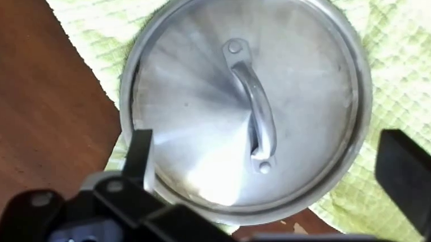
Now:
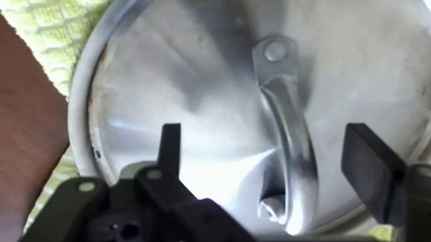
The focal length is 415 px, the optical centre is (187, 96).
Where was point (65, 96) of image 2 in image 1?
[114, 101]
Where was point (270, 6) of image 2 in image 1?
[223, 25]
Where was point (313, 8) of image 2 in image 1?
[249, 22]
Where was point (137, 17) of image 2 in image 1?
[155, 43]
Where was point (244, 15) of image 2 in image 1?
[210, 32]
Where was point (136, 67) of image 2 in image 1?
[154, 73]
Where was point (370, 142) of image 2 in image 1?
on the gripper
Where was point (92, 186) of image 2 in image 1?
on the gripper
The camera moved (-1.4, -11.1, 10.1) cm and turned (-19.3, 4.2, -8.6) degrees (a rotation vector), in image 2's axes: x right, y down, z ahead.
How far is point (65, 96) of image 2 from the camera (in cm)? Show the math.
Match in image 1: (114, 101)
Lens distortion: small
With the camera's turn undone = (114, 101) rotated by (19.3, -4.2, 8.6) degrees = (88, -59)
Shift in y = -59 - 96 = -155 px
Pixels from centre = -59 - 96 = -155 px
Depth = (focal length * move down - pixels from centre * move ahead) / shift = (415 * (-11.1) - (-155) * 10.1) / (-155) = (-4606.5 - (-1565.5)) / (-155) = -3041 / (-155) = 19.6 cm
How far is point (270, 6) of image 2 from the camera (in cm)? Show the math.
Match in image 1: (223, 25)
Lens distortion: small
With the camera's turn undone = (223, 25) rotated by (19.3, -4.2, 8.6) degrees = (218, -128)
Shift in y = -128 - 6 = -134 px
Pixels from centre = -128 - 96 = -224 px
Depth = (focal length * move down - pixels from centre * move ahead) / shift = (415 * (-11.1) - (-224) * 10.1) / (-134) = (-4606.5 - (-2262.4)) / (-134) = -2344.1 / (-134) = 17.5 cm
